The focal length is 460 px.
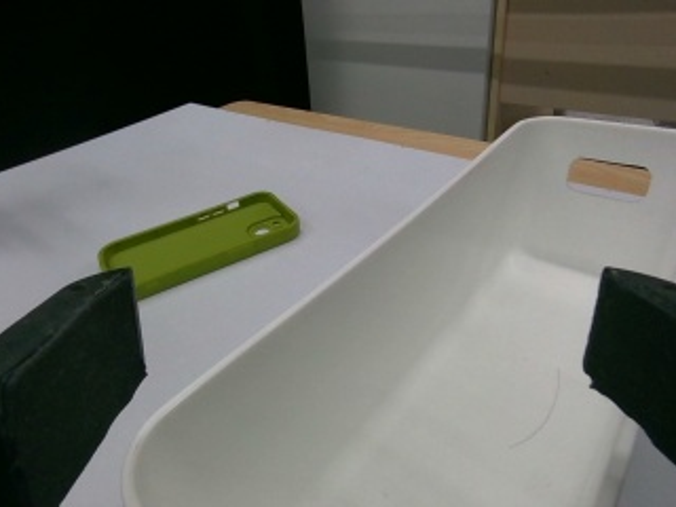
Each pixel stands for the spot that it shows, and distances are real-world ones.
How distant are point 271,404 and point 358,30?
1.64 metres

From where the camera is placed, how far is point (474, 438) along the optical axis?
208 mm

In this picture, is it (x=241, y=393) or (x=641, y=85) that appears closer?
(x=241, y=393)

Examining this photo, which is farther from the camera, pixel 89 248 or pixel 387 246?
pixel 89 248

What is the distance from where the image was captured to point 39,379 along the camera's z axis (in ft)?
0.20

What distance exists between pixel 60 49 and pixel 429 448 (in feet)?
4.07

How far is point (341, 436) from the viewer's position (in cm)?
20.1

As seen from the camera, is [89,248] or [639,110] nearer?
[89,248]

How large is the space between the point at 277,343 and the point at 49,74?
3.966 feet

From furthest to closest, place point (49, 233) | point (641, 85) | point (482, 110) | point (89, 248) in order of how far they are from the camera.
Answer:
point (482, 110) → point (641, 85) → point (49, 233) → point (89, 248)

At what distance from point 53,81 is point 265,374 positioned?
121.4 centimetres

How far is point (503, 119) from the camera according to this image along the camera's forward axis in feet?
5.11

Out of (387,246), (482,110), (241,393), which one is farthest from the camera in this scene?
(482,110)

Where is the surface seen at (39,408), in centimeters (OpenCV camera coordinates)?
(-4.0, 2.1, 6.0)

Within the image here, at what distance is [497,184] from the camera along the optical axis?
0.853 ft

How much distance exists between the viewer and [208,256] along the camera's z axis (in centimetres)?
33.1

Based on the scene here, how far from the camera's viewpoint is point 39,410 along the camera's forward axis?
0.198 ft

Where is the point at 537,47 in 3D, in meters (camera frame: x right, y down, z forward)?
(0.575, -0.594, 1.338)

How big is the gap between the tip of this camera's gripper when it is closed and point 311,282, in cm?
20.3

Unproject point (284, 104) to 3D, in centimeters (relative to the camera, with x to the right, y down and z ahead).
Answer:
(-20.2, -55.7, 171.0)

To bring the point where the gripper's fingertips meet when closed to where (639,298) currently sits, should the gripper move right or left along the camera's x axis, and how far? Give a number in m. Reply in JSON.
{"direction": "right", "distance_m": 0.040}

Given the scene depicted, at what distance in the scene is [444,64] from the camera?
1463mm

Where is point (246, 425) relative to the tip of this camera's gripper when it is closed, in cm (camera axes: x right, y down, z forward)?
(-3.4, 4.9, 3.5)

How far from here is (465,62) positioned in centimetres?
141.9

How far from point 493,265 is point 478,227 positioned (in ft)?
0.16

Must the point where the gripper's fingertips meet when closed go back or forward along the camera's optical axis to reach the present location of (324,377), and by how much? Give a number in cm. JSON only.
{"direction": "forward", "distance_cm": 6.3}

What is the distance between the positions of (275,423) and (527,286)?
194mm
